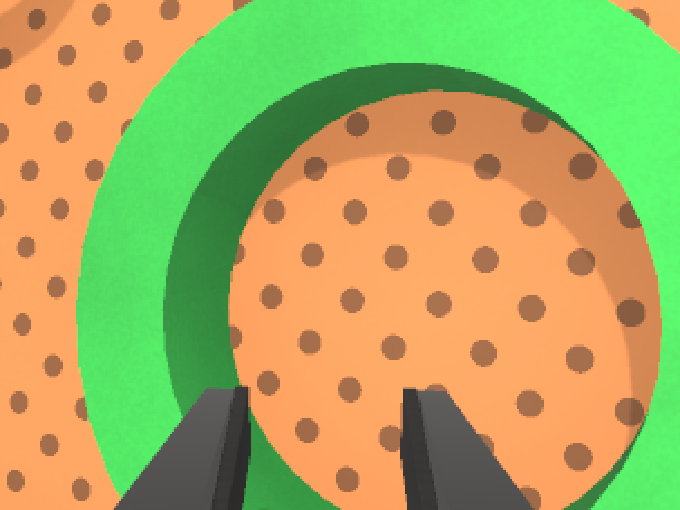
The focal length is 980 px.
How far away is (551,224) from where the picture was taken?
0.16 m

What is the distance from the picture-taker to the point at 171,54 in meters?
0.18

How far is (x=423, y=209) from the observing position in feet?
0.55

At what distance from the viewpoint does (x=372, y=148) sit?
6.74 inches

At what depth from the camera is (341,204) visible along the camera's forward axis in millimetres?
173

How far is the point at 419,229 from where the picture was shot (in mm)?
168

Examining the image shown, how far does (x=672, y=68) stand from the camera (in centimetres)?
13.2
